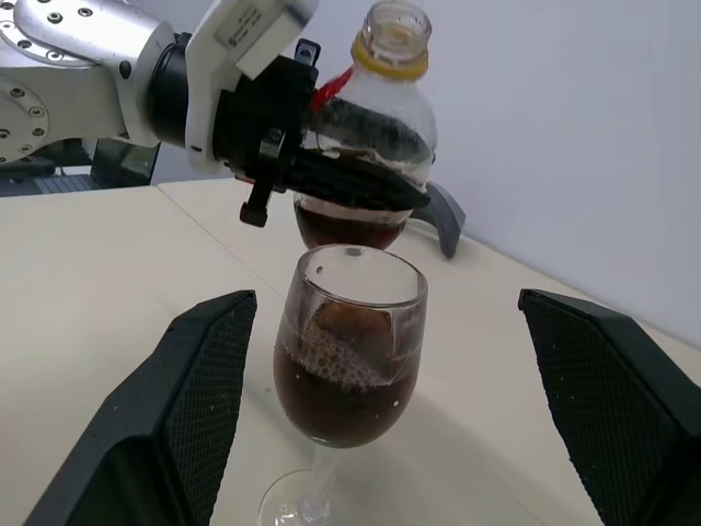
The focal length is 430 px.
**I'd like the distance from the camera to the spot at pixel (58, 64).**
183 mm.

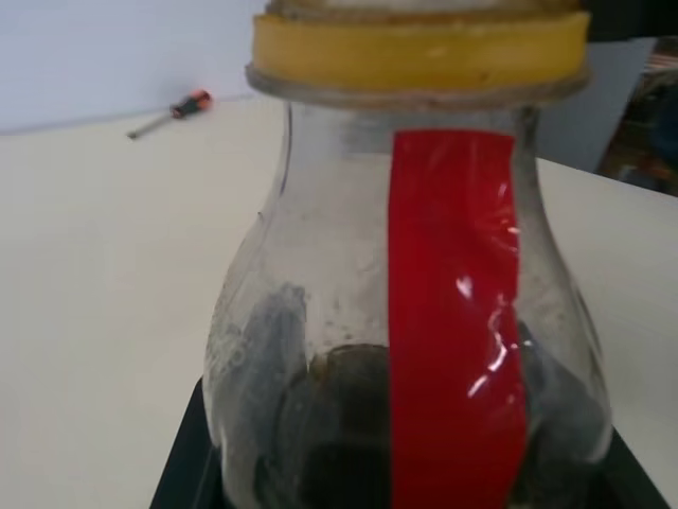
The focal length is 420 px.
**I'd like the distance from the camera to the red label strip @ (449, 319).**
81 mm.

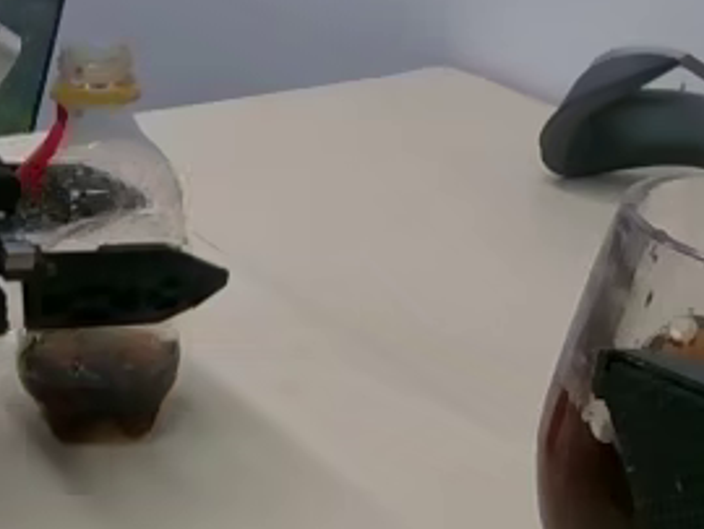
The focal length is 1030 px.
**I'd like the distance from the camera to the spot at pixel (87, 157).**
350 mm.

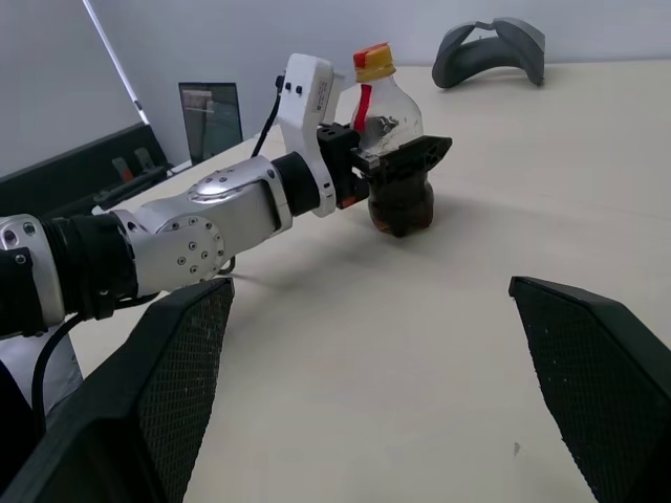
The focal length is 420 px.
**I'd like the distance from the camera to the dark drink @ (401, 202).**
341 mm.

